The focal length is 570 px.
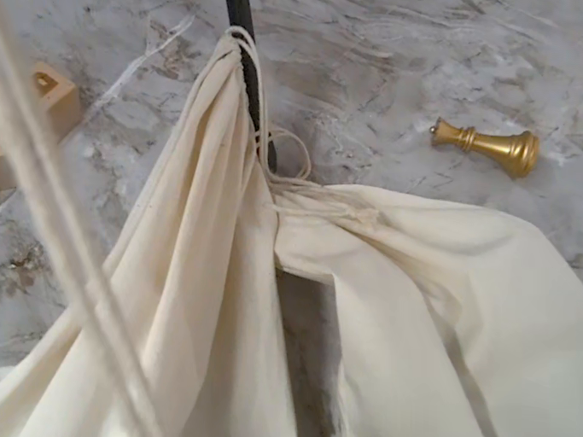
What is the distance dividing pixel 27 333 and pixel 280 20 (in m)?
0.28

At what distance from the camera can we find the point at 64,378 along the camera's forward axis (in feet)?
0.58

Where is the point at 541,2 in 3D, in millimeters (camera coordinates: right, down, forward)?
(213, -172, 508)

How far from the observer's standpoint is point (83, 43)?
39.0cm

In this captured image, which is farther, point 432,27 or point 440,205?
point 432,27

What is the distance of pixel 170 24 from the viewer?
41.3 cm

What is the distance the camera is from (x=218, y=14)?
426 mm

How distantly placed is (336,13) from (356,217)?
22.7 cm

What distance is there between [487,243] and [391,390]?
0.09 metres

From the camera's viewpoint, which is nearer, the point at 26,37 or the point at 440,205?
the point at 440,205

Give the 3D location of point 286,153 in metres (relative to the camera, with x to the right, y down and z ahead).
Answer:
(-0.005, -0.040, 0.378)

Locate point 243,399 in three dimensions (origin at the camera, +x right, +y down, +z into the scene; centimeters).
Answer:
(-2.1, 7.3, 24.4)

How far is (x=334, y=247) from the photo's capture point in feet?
0.82

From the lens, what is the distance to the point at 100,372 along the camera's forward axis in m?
0.18

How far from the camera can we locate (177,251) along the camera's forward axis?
0.20 meters

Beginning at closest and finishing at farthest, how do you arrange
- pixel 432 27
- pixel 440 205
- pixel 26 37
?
pixel 440 205 → pixel 26 37 → pixel 432 27

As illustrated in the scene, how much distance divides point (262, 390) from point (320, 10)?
0.30m

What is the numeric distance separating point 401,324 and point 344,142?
18.9 centimetres

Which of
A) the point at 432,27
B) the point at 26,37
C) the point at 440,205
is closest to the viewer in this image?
the point at 440,205

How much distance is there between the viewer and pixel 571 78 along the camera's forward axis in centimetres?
46.8

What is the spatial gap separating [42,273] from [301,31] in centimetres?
25.1

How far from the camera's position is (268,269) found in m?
0.26
